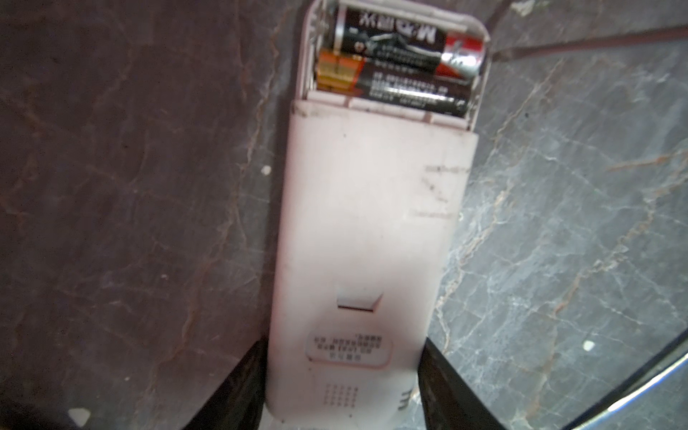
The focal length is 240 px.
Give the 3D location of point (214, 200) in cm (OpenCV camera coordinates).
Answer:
(-4.4, -0.4, 8.4)

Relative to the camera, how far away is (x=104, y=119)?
0.254ft

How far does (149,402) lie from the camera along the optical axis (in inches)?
3.95

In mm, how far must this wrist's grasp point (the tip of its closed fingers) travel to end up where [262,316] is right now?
33

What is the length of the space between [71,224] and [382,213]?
107 millimetres

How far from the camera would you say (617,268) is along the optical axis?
0.315 feet

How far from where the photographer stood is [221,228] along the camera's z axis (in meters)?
0.086

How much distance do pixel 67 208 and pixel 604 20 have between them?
187 millimetres

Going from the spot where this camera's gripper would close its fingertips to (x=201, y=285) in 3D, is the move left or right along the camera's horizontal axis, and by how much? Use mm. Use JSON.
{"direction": "left", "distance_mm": 51}

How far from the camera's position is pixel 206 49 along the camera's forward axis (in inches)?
2.93

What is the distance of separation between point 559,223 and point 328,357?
96mm

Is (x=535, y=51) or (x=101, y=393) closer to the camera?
(x=535, y=51)

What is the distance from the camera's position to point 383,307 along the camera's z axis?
76mm

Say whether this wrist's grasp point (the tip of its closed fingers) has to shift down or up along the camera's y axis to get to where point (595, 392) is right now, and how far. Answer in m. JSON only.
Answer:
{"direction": "down", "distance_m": 0.024}

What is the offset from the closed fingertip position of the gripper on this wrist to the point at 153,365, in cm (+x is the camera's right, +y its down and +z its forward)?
(-7.5, 0.6, 0.3)

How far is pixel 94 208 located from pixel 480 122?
0.135 m

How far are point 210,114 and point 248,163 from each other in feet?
0.060

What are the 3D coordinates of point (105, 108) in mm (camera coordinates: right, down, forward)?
(-75, -31, 77)

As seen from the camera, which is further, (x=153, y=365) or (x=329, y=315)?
(x=153, y=365)

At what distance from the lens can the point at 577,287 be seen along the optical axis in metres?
0.097

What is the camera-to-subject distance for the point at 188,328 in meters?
0.094

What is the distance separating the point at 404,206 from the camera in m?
0.070

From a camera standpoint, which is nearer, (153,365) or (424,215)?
(424,215)

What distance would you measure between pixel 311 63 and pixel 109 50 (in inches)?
2.49

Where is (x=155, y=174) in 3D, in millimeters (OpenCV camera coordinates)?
(-63, -12, 82)
